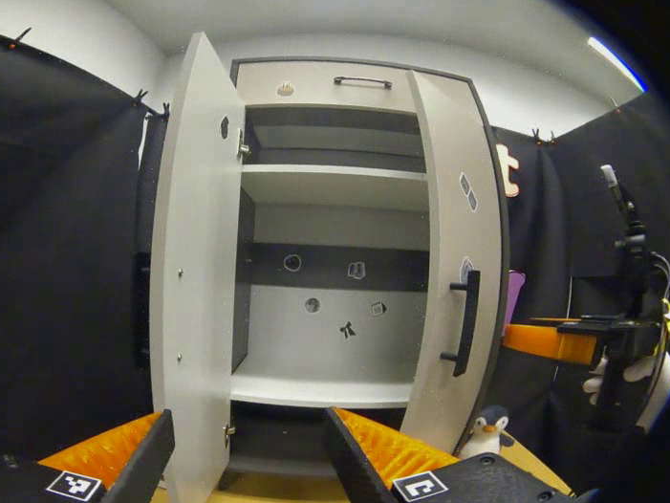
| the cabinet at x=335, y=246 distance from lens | 75.2 centimetres. |
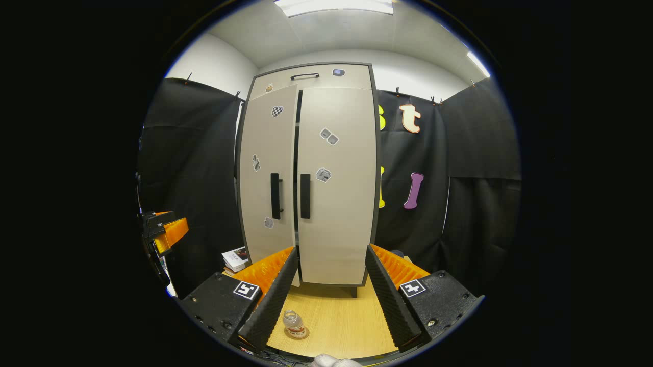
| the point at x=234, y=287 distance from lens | 6.1 centimetres. |
